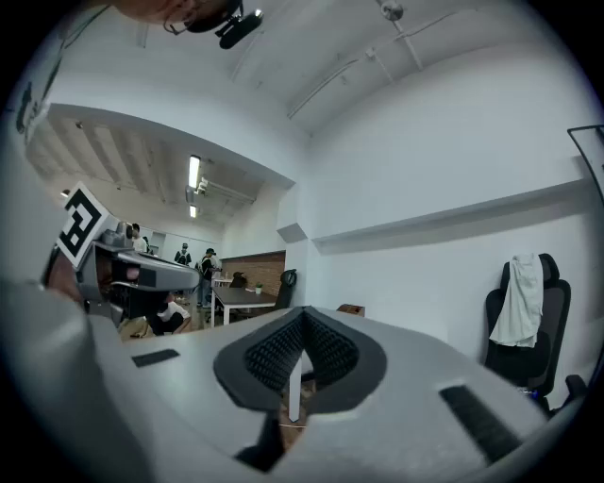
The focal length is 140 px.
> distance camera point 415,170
about 78.2 centimetres
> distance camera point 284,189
about 179.4 centimetres
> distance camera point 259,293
about 214.5 centimetres
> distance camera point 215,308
about 266.7 centimetres
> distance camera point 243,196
about 341.0 centimetres
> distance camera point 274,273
about 222.6 centimetres
